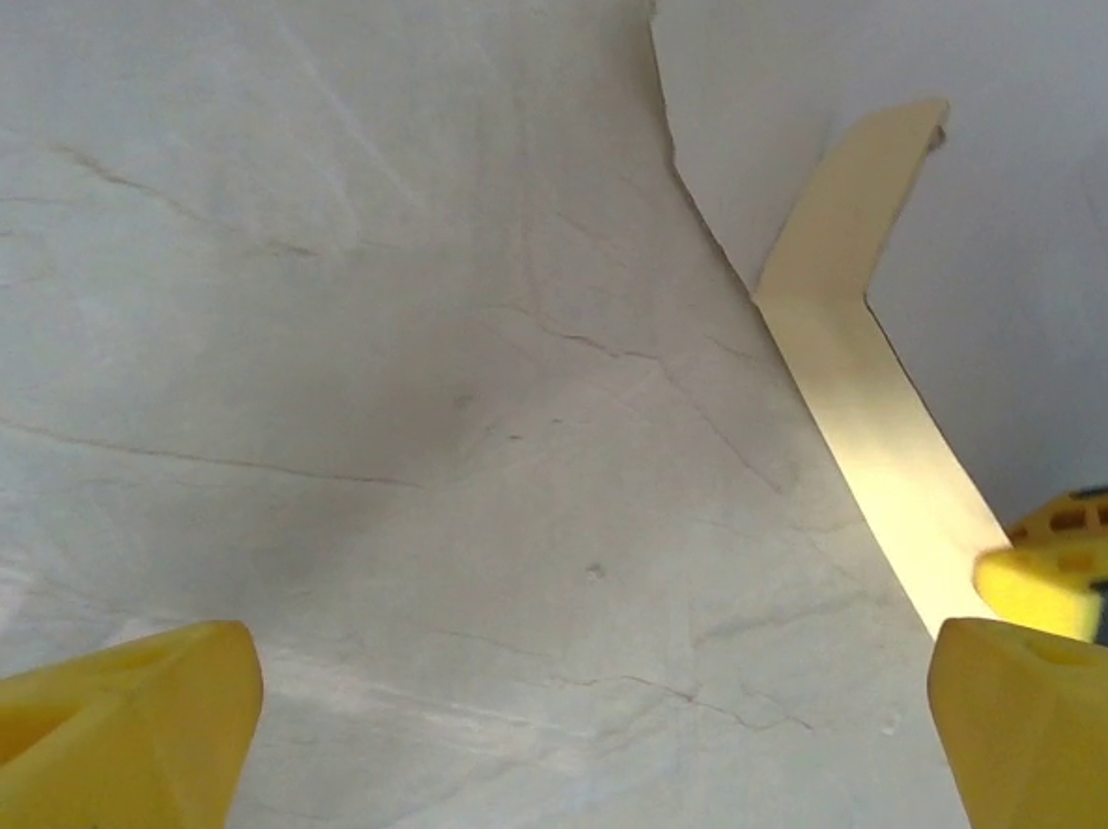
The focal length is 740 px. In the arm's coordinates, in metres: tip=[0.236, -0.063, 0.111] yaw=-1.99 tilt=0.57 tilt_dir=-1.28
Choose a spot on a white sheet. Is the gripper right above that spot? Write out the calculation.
White sheet: pixel (1009, 157)
Where the gripper would land: (419, 496)
Offset right in the image ≈ 0.200 m
Offset up in the image ≈ 0.096 m
Image right, in the arm's axes = (cos(yaw), sin(yaw)) = (cos(-1.99), sin(-1.99)) = (-0.407, -0.913)
Image up, in the arm's axes = (-sin(yaw), cos(yaw)) = (0.913, -0.407)
Move = offset right × image right + offset up × image up = 0.200 × (-0.407, -0.913) + 0.096 × (0.913, -0.407) = (0.006, -0.222) m
New position = tip + move = (0.236, -0.063) + (0.006, -0.222) = (0.242, -0.285) m
Length of the move = √(0.006² + (-0.222)²) = 0.222 m
Lined up (within 0.02 m)? 0.222 ≥ 0.02, so no
